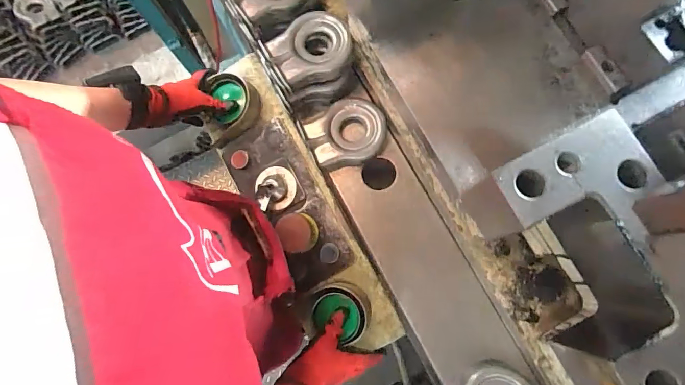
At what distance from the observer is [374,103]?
0.58m

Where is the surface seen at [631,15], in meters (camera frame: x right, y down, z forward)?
(0.327, -0.200, 0.449)

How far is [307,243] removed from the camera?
57.8cm

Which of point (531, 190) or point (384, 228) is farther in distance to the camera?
point (384, 228)

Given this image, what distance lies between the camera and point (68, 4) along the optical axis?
0.93 m

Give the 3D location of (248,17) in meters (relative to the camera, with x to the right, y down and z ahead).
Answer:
(-0.129, -0.241, 0.547)

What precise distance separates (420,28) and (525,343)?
0.43m

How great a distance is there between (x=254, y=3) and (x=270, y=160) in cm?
22.1

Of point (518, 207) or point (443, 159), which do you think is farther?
point (443, 159)

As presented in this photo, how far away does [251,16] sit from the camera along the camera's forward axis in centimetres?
54.6

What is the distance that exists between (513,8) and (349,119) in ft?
0.85

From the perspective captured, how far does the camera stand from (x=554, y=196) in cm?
34.9

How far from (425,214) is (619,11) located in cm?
33.3

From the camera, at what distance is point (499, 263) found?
52.4 cm

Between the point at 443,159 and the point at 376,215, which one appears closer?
the point at 443,159

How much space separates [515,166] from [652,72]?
24.7cm

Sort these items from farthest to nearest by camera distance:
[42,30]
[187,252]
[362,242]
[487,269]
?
[42,30], [362,242], [487,269], [187,252]

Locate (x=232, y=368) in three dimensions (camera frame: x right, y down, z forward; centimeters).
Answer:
(-7.7, 12.3, 27.7)

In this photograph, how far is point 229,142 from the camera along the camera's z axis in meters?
0.63

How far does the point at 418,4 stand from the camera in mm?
530

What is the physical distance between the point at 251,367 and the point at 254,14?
0.45 meters

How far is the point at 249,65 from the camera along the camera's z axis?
2.090 feet

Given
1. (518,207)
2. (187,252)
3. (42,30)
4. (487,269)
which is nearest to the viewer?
(187,252)
